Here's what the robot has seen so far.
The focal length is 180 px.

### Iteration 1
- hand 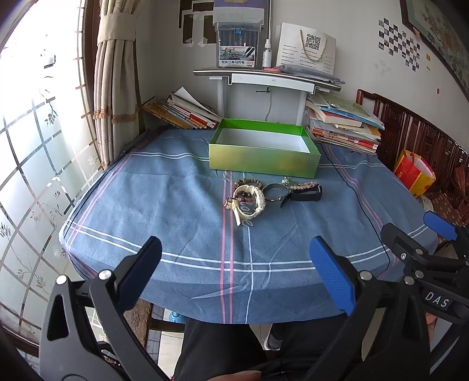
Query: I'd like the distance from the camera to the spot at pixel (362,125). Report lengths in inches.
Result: 21.6 inches

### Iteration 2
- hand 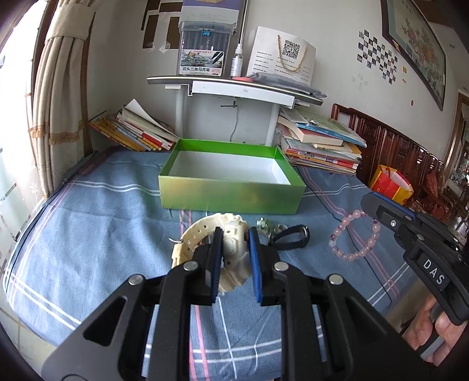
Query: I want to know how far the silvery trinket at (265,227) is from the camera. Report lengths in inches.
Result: 12.1 inches
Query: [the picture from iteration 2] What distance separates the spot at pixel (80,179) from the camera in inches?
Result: 13.8 inches

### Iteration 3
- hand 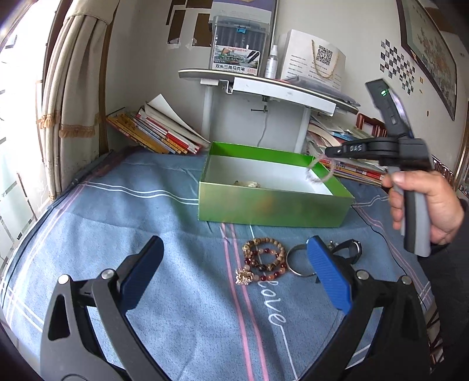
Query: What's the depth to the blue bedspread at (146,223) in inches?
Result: 10.3 inches
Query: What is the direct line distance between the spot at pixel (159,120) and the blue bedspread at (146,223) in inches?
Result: 10.9 inches
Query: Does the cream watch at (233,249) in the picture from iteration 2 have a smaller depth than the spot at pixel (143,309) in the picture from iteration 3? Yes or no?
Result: yes
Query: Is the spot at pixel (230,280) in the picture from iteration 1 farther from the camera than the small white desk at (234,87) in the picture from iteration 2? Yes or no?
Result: no
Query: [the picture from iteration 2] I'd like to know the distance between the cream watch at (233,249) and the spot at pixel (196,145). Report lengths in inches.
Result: 16.2 inches
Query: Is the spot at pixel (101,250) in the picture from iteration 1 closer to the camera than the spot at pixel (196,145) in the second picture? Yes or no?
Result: yes
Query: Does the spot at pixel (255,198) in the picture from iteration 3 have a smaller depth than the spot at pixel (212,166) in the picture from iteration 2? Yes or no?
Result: yes
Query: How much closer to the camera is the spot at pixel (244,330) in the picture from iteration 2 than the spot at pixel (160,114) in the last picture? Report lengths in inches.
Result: 10.3 inches
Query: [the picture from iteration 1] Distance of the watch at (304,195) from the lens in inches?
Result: 14.4 inches
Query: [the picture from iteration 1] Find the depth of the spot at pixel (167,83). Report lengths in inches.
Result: 26.7 inches
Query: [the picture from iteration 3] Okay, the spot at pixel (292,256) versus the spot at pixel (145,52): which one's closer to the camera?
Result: the spot at pixel (292,256)
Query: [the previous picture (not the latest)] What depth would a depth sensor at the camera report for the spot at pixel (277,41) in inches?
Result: 16.8 inches
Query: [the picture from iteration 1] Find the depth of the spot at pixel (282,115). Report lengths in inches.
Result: 30.6 inches
